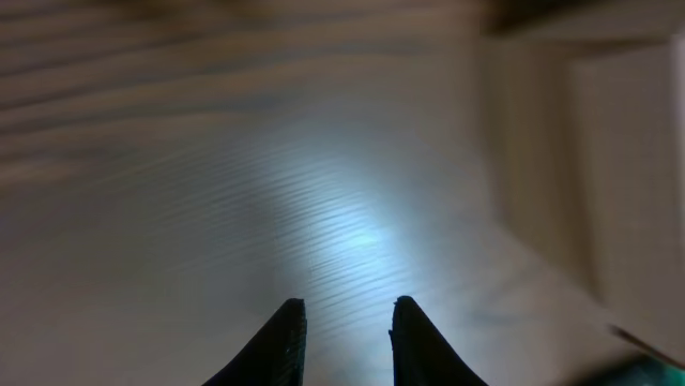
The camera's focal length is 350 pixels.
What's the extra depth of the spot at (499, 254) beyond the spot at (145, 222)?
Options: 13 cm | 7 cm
7 cm
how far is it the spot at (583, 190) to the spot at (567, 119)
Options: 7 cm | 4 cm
4 cm
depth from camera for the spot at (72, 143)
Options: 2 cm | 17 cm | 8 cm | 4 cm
17 cm
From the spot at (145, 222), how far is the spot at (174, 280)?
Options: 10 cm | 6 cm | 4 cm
4 cm
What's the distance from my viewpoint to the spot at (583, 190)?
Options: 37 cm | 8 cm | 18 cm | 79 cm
18 cm
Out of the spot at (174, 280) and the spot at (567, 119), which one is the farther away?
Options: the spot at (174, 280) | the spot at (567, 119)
the spot at (174, 280)
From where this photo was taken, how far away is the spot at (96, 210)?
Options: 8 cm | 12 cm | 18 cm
18 cm
